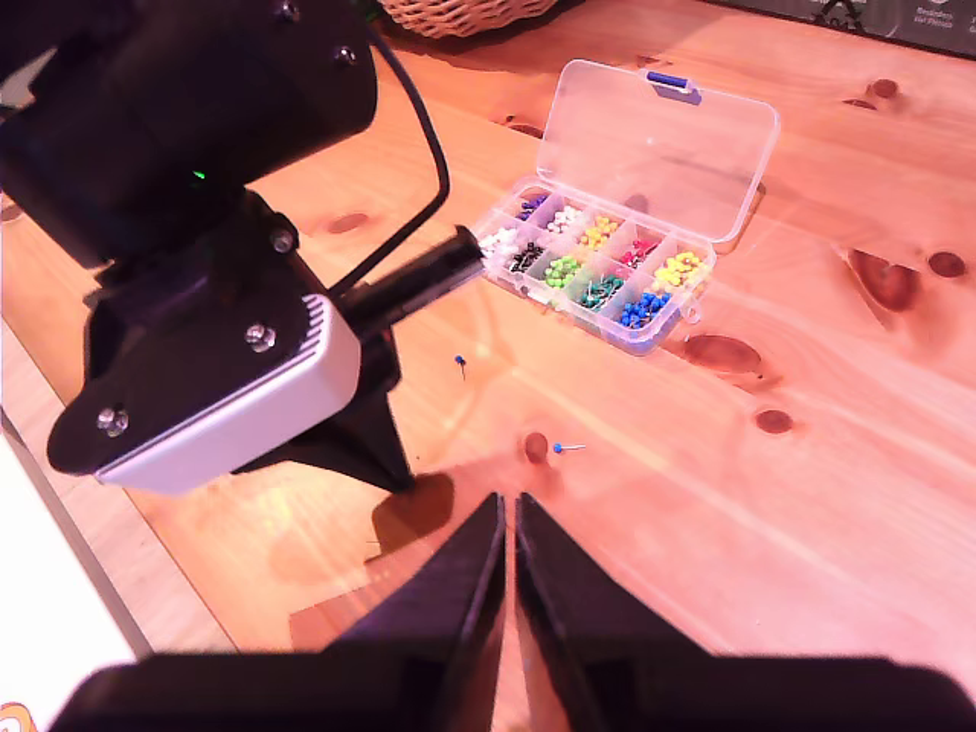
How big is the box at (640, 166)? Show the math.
Physical size ≈ 13.2 cm
Opposite edges: (565, 312), (686, 79)
Size in pixels = √((686 − 565)² + (312 − 79)²) = 263 px
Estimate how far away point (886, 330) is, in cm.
29.9
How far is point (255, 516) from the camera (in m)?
0.341
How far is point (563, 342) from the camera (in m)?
0.347
